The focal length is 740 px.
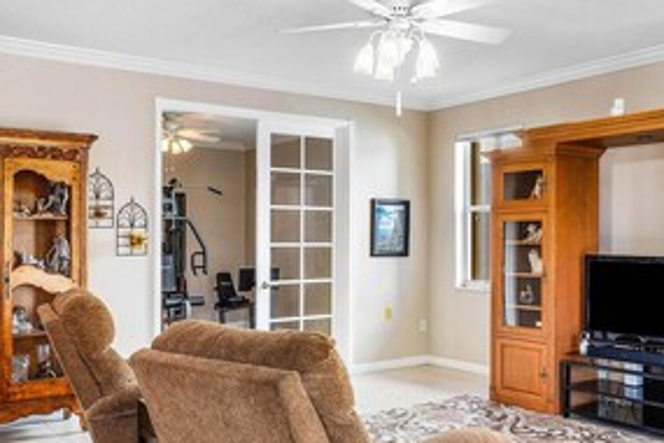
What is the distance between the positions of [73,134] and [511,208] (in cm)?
322

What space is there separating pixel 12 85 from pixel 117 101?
72cm

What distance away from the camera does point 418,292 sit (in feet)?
24.3

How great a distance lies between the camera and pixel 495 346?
5755 millimetres

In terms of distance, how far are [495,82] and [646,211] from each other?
6.08 feet

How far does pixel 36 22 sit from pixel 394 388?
3859 millimetres

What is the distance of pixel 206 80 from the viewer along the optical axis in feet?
20.3

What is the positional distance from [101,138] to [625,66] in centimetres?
402

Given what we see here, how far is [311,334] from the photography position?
2.03m

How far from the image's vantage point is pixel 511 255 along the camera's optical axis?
5726 mm

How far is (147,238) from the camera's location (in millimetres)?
5860

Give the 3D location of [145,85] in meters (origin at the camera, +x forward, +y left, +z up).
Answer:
(5.91, 1.43, 1.05)

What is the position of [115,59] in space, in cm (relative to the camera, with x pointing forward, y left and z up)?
(574, 160, 121)

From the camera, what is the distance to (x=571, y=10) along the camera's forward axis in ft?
14.5

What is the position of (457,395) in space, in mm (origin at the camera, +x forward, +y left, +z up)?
(5943, -1050, -1435)

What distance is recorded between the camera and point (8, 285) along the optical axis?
4.87 m

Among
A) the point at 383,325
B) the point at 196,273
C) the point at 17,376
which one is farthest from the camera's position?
the point at 196,273

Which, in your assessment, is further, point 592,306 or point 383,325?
point 383,325

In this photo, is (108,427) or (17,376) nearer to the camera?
(108,427)

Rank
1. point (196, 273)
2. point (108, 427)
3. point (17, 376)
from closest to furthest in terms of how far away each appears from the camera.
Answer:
point (108, 427) → point (17, 376) → point (196, 273)

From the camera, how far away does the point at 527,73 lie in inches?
242

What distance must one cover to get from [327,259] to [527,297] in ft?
6.92

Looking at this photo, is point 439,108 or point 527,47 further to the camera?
point 439,108
